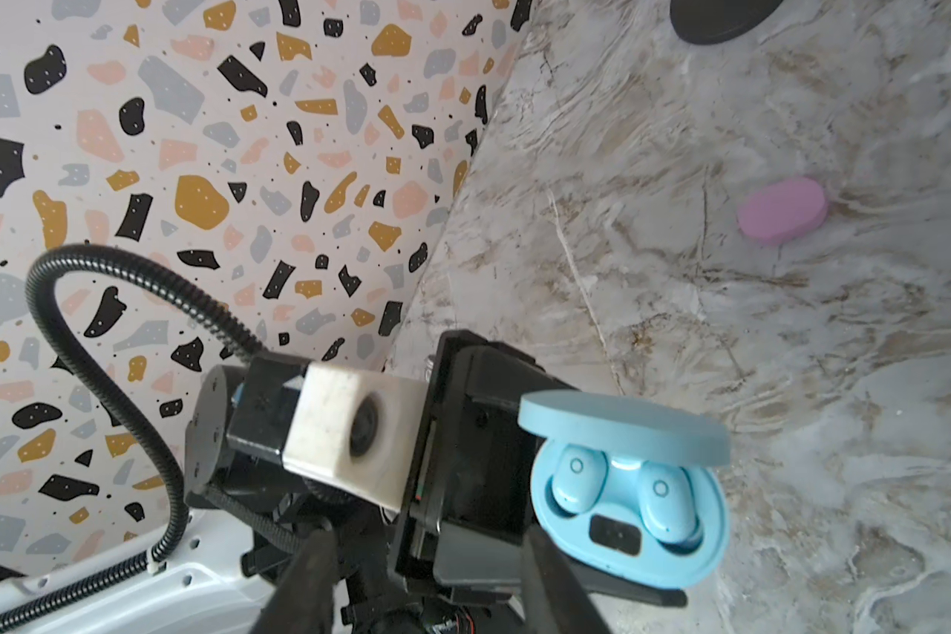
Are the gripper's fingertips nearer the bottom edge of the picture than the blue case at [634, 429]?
Yes.
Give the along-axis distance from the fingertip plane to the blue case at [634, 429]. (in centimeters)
Roughly 3.7 centimeters.
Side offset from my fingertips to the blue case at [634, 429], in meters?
Right by 0.053 meters.
